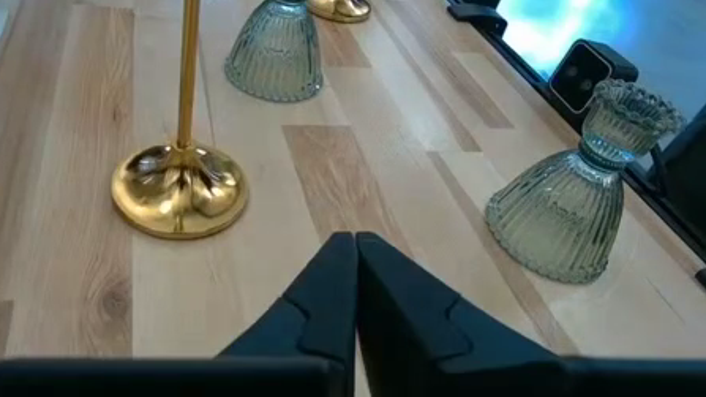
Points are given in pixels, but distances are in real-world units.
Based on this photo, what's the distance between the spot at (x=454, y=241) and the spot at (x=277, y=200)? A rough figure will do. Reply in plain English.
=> Roughly 10 cm in a straight line.
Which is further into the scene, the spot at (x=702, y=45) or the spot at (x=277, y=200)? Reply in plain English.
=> The farther one is the spot at (x=702, y=45).
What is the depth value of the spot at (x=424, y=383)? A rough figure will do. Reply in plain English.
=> 6 cm from the camera.
